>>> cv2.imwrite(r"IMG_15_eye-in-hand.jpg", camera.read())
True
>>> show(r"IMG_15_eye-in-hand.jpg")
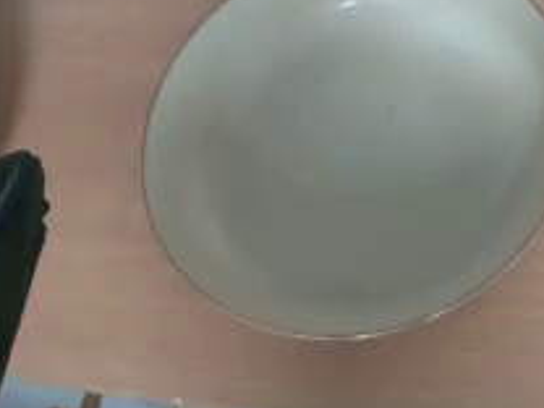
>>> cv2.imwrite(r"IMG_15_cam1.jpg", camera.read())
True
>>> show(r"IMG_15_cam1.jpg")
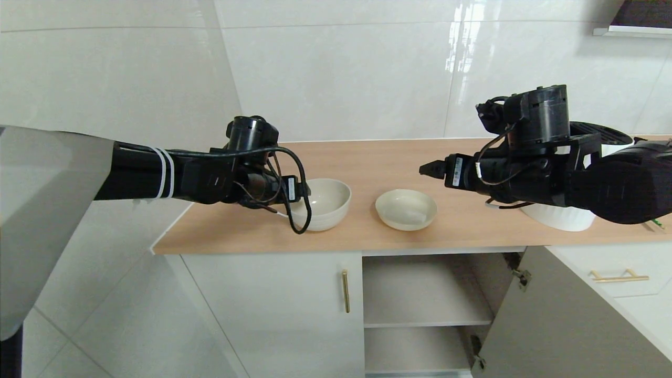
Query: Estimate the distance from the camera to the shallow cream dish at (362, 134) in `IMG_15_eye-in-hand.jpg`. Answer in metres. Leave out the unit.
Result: 0.307
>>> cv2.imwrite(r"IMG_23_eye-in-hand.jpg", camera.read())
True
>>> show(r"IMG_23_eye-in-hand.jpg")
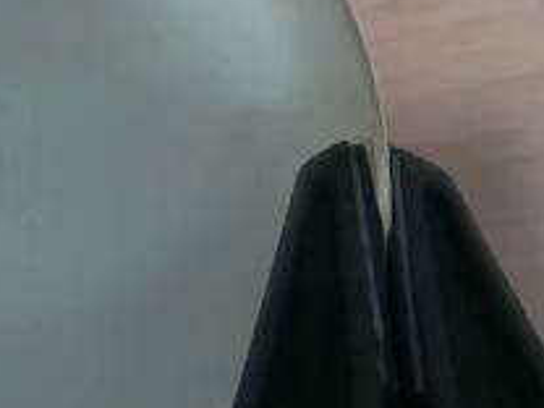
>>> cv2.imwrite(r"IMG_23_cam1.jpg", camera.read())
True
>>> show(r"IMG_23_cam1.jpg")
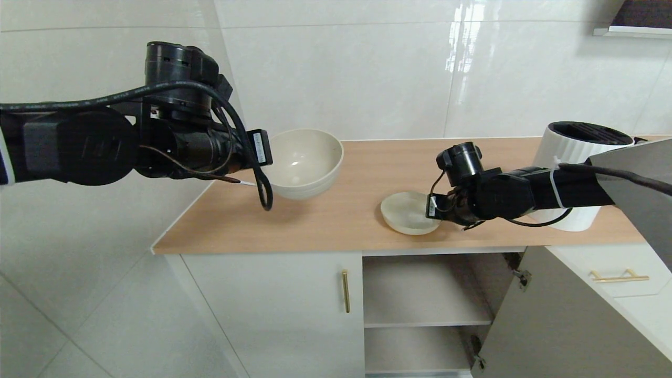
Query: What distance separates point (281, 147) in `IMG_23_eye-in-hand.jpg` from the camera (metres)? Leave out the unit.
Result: 0.135
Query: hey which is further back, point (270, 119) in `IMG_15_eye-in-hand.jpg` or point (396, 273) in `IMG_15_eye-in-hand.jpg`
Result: point (270, 119) in `IMG_15_eye-in-hand.jpg`
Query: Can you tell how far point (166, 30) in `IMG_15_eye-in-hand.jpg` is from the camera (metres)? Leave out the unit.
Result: 0.365
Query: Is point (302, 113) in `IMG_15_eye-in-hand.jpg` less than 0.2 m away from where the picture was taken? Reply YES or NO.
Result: NO.
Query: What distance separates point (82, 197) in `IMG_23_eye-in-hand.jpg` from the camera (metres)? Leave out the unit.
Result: 0.144
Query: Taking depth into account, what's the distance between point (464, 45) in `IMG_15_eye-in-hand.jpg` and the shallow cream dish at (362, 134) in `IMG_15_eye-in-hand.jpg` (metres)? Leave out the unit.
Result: 0.048
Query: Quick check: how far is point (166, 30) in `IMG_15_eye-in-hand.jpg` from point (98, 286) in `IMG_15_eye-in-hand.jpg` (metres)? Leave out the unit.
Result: 0.117
